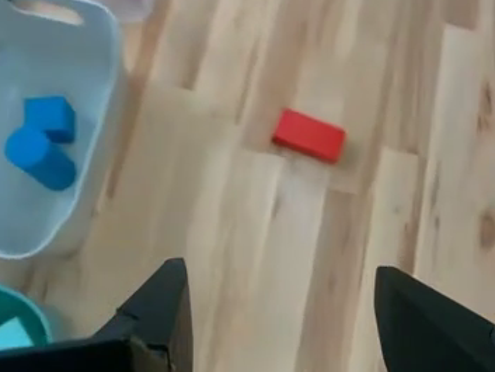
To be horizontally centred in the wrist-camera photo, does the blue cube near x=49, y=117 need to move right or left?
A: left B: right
B: right
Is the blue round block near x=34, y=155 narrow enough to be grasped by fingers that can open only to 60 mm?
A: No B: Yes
B: Yes
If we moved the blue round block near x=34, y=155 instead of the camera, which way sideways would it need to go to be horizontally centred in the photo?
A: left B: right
B: right
